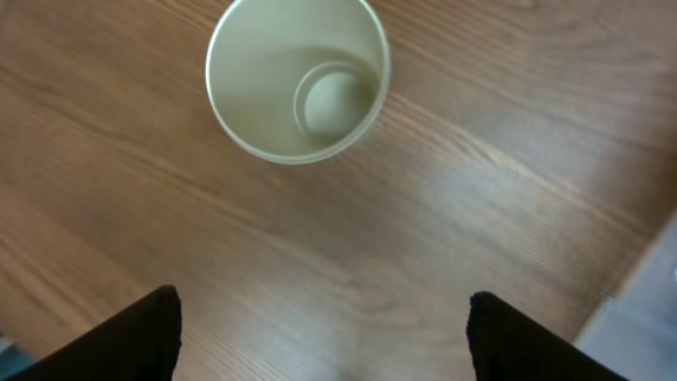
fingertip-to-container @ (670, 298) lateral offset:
0.272 meters right
